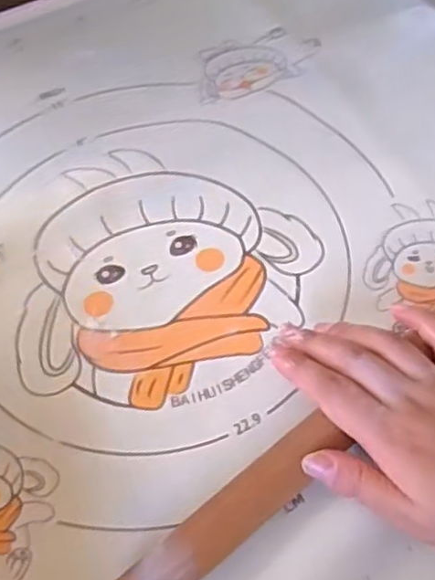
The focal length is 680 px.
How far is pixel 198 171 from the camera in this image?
440mm

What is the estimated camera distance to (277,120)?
0.452 meters

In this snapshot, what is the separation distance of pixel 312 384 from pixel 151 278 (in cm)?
12.9

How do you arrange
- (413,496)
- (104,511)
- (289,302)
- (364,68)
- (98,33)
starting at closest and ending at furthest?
(413,496), (104,511), (289,302), (364,68), (98,33)

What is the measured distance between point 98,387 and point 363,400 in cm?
14.6

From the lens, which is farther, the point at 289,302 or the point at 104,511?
the point at 289,302

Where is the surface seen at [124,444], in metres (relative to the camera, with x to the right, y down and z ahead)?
(-0.047, 0.080, 0.350)

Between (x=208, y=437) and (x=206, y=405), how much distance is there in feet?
0.060

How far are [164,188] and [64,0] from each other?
0.194 metres

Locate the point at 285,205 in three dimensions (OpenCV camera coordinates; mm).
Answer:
(43, -51, 422)

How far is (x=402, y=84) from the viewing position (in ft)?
1.498

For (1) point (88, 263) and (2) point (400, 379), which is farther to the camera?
(1) point (88, 263)

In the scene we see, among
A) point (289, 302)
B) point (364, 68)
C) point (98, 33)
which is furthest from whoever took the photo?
point (98, 33)

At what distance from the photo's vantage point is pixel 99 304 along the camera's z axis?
0.397m

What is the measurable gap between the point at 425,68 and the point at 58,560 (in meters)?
0.381

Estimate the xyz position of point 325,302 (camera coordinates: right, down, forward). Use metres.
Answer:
(0.062, 0.008, 0.382)

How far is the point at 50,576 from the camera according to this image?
1.045 ft

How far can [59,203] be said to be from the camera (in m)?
0.434

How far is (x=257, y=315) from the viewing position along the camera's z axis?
381mm

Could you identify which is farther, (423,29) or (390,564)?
(423,29)

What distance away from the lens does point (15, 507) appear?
340mm

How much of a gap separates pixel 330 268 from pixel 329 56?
16.9cm

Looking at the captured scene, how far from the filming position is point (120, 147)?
1.495ft
